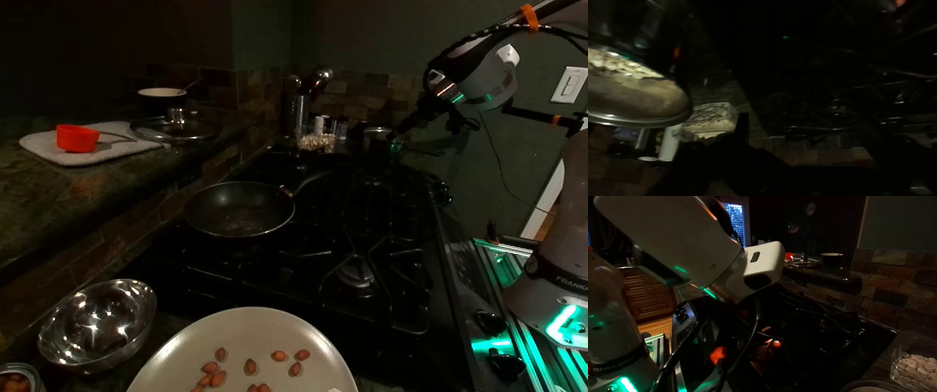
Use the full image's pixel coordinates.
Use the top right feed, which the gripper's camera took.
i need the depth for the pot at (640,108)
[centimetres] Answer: 28.9 centimetres
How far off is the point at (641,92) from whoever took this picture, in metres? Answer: 0.285 metres
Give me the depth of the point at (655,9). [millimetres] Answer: 214 millimetres
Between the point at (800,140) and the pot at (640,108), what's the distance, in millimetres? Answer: 328 millimetres
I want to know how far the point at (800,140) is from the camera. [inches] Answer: 18.3 inches
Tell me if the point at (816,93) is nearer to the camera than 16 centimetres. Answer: nope
